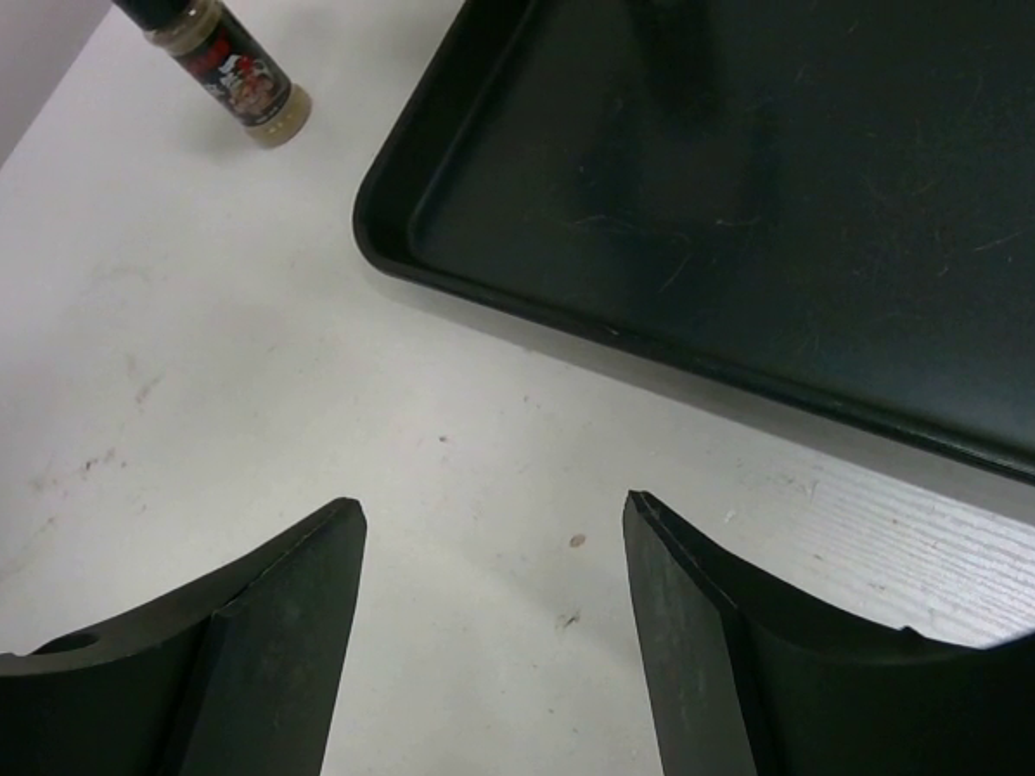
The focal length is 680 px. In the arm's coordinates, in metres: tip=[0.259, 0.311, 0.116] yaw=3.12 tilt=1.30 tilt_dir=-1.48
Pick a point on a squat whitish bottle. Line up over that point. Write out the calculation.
Squat whitish bottle: at (227, 70)
Going straight down, the gripper lands at: (611, 580)
Error right in the image: about -0.161 m
Error up in the image: about 0.254 m
Image right, in the arm's axes = (cos(yaw), sin(yaw)) = (cos(3.12), sin(3.12)) = (-1.000, 0.022)
Image up, in the arm's axes = (-sin(yaw), cos(yaw)) = (-0.022, -1.000)
Move = error right * image right + error up * image up = -0.161 * (-1.000, 0.022) + 0.254 * (-0.022, -1.000) = (0.155, -0.258) m
Target = tip + move = (0.259, 0.311) + (0.155, -0.258) = (0.414, 0.053) m
Distance to move = sqrt(0.155^2 + (-0.258)^2) = 0.301 m
Lined up to begin with (within 0.02 m)? 0.301 >= 0.02, so no
